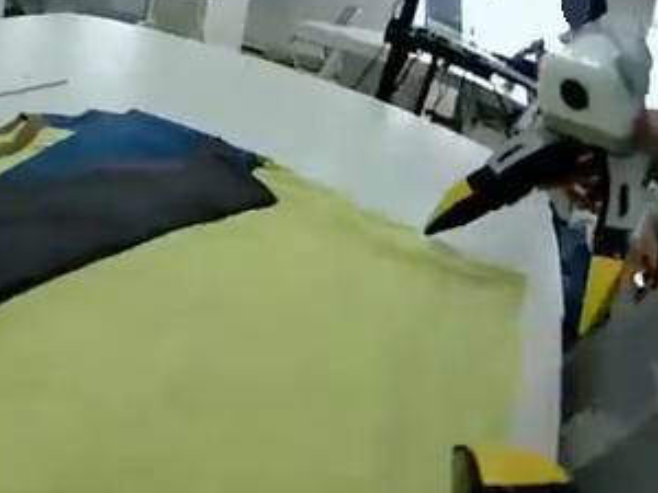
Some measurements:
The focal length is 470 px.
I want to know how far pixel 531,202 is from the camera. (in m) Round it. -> 0.56 m
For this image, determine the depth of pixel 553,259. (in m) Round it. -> 0.43 m
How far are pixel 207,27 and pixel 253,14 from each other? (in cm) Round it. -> 104 cm
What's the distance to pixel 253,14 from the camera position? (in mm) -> 4690 mm
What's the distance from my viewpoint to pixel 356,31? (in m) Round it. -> 2.57 m
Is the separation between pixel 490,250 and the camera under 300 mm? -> No
